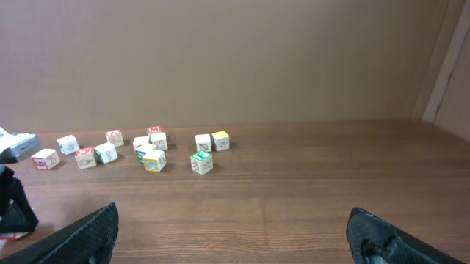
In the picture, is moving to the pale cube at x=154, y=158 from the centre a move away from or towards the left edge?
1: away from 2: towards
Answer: 2: towards
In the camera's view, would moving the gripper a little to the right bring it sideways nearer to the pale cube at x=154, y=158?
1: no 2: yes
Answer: 1: no
